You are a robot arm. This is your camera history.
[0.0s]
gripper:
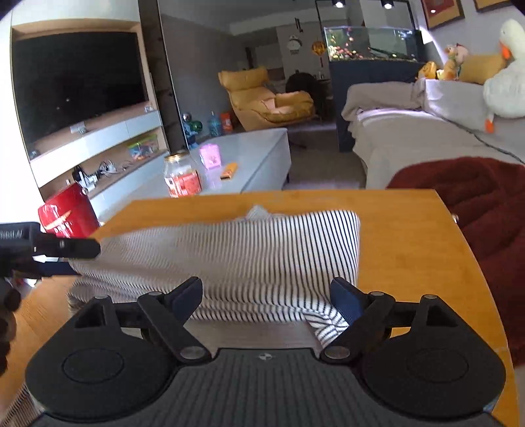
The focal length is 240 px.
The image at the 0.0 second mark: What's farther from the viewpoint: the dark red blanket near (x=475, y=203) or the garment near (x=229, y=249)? the dark red blanket
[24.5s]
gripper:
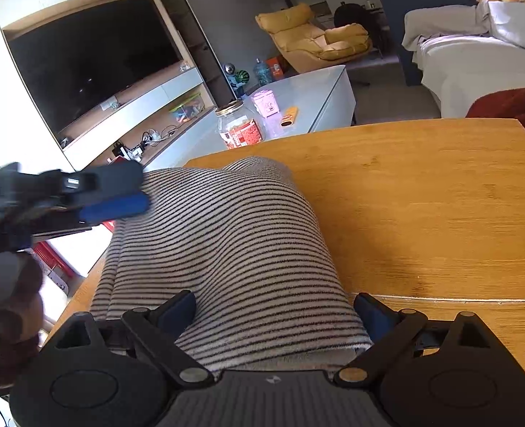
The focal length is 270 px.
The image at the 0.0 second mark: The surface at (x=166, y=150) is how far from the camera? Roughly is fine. around 267 cm
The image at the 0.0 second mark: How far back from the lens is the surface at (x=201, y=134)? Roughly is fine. around 367 cm
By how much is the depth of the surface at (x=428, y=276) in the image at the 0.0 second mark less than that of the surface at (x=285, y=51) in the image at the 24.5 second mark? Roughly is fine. 196 cm
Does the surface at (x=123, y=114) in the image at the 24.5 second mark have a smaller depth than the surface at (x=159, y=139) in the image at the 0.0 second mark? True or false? true
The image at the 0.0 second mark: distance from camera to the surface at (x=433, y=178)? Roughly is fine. around 41 cm
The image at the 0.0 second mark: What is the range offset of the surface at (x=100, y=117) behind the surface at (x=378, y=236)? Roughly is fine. around 159 cm
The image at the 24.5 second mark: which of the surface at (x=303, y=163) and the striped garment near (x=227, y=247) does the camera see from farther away the surface at (x=303, y=163)
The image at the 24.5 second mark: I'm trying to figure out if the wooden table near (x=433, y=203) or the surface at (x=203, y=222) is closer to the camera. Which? the surface at (x=203, y=222)
